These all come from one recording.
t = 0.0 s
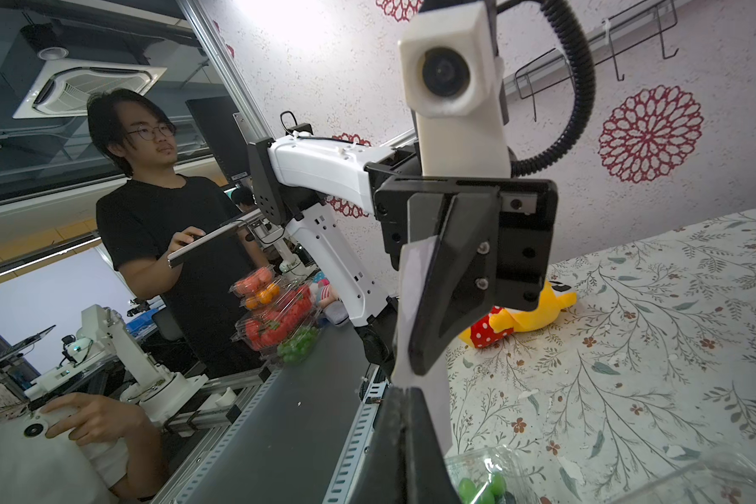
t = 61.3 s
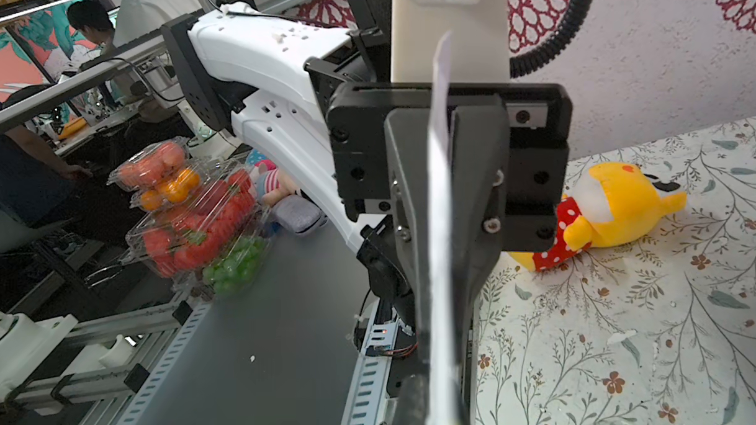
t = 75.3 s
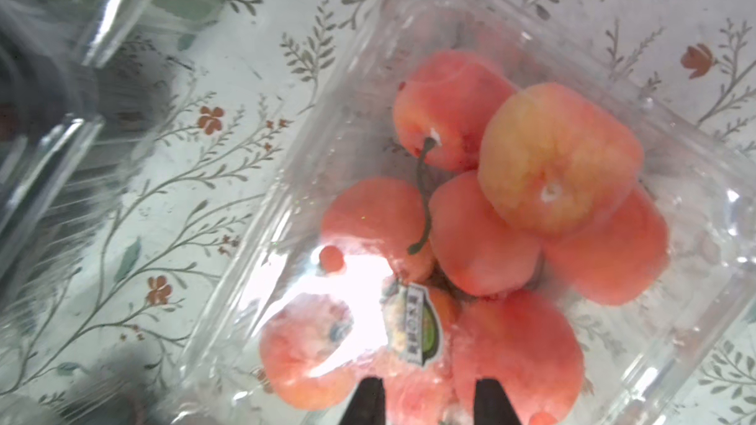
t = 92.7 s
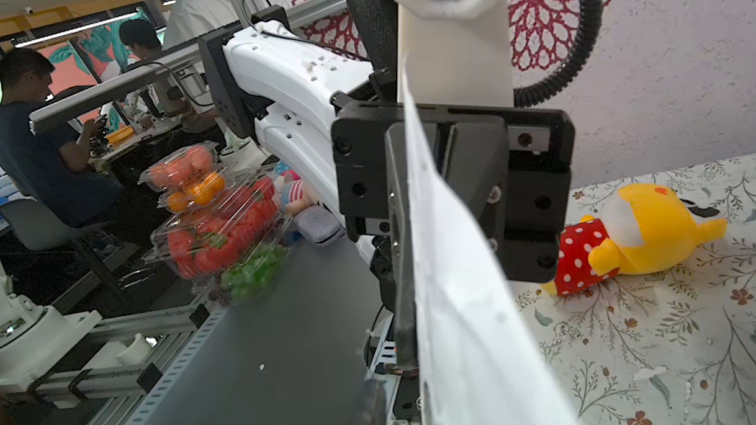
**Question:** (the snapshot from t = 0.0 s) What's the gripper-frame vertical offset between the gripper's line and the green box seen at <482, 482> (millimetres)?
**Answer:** Jog 245 millimeters down.

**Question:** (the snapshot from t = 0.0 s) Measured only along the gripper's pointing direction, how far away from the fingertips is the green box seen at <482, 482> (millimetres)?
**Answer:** 97 millimeters along the approach axis.

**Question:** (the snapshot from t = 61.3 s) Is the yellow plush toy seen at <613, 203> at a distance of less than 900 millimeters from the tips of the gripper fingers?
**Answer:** yes

